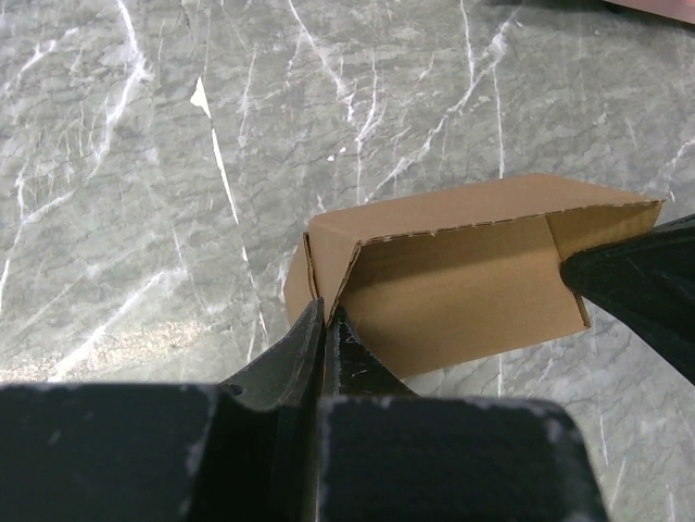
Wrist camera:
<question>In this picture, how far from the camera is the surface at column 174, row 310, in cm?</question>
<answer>23.6 cm</answer>
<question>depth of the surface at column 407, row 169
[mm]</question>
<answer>289 mm</answer>
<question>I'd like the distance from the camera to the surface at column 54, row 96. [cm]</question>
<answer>24.7 cm</answer>
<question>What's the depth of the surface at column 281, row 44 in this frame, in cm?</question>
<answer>28.9 cm</answer>
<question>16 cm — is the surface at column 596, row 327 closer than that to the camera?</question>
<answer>No</answer>
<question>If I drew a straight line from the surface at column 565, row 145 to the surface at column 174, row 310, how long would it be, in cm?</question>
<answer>30.3 cm</answer>
